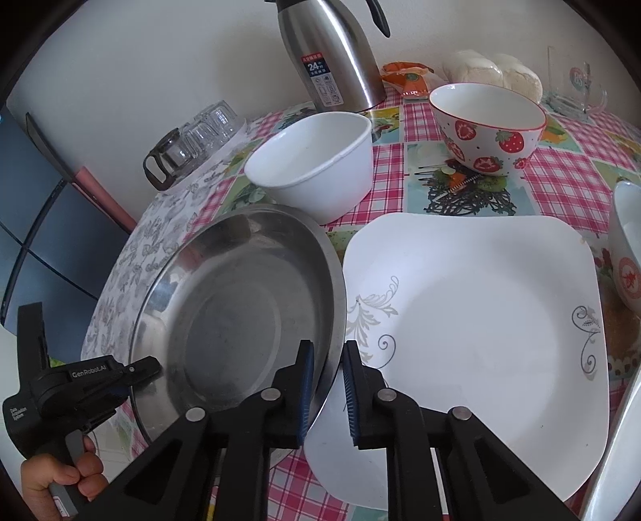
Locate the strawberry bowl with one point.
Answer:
(488,124)

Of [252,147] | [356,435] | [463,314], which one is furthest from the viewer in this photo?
[252,147]

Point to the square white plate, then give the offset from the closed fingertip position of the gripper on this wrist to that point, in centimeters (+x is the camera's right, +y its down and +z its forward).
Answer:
(480, 304), offset (9.2, -2.3, -0.3)

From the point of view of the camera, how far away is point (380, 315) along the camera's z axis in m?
0.143

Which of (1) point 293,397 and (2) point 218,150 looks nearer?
(1) point 293,397

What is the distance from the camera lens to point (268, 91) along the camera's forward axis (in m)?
0.445

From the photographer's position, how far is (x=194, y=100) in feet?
1.555

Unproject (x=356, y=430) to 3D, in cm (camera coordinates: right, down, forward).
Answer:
(1.0, 4.7, 6.7)

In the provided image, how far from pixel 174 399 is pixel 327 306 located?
0.175 metres

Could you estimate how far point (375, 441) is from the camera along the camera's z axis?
0.210 feet

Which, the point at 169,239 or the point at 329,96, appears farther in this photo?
the point at 169,239

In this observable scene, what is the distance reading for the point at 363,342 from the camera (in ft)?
0.448

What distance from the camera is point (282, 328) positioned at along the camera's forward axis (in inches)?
7.04

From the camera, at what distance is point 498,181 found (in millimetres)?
169

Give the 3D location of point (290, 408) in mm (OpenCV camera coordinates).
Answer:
(-11, 42, 74)

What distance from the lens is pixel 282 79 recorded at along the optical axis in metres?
0.412

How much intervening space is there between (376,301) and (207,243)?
188 mm

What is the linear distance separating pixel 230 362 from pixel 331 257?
0.390 feet

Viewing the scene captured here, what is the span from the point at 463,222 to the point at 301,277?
0.124 metres
